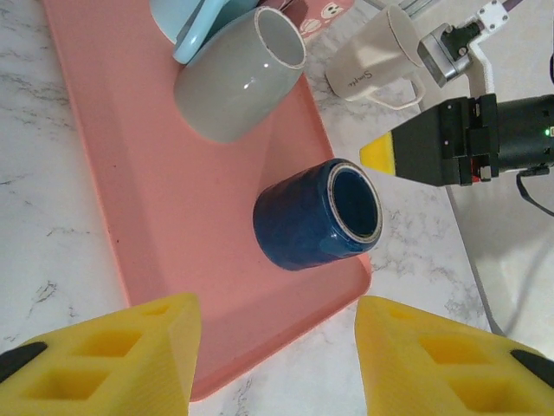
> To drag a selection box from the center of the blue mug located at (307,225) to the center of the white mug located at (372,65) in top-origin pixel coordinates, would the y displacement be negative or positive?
Negative.
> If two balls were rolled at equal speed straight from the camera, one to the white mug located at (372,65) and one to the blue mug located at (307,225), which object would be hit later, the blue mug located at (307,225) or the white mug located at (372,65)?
The white mug.
